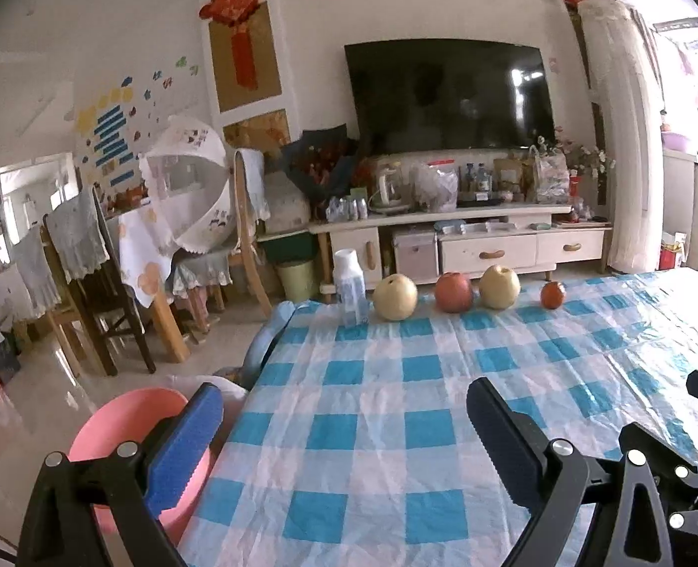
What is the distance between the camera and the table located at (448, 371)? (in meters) 0.391
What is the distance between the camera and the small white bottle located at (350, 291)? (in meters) 0.519
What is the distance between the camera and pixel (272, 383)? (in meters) 0.423
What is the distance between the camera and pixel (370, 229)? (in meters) 1.482
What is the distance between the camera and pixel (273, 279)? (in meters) 1.753
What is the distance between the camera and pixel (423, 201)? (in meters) 1.436
